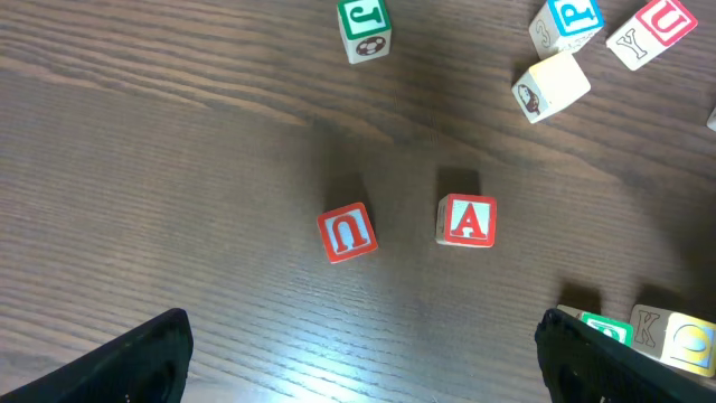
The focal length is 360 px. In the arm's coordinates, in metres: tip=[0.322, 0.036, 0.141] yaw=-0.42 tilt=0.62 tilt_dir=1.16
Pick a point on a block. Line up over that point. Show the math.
Block: at (344, 223)
Going straight down, the gripper lands at: (360, 289)
Gap right in the picture ~ -0.009 m
Gap up in the picture ~ 0.041 m
Picture right, in the arm's axes = (cos(yaw), sin(yaw)) = (cos(-0.42), sin(-0.42)) = (0.913, -0.408)
Picture up, in the arm's axes = (-sin(yaw), cos(yaw)) = (0.408, 0.913)
Move = gap right * picture right + gap up * picture up = -0.009 * (0.913, -0.408) + 0.041 * (0.408, 0.913) = (0.009, 0.041) m
Target = tip + move = (0.322, 0.036) + (0.009, 0.041) = (0.331, 0.077) m
Length of the move = sqrt(0.009**2 + 0.041**2) = 0.042 m
Lined up before moving (within 0.02 m)? 0.042 >= 0.02, so no
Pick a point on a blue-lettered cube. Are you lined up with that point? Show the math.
Blue-lettered cube: at (567, 21)
Going straight down, the gripper lands at: (360, 289)
Gap right in the picture ~ 0.133 m
Gap up in the picture ~ 0.172 m
Picture right, in the arm's axes = (cos(yaw), sin(yaw)) = (cos(-0.42), sin(-0.42)) = (0.913, -0.408)
Picture up, in the arm's axes = (-sin(yaw), cos(yaw)) = (0.408, 0.913)
Move = gap right * picture right + gap up * picture up = 0.133 * (0.913, -0.408) + 0.172 * (0.408, 0.913) = (0.192, 0.103) m
Target = tip + move = (0.322, 0.036) + (0.192, 0.103) = (0.514, 0.139) m
Length of the move = sqrt(0.192**2 + 0.103**2) = 0.218 m
Lined up (within 0.02 m)? 0.218 >= 0.02, so no
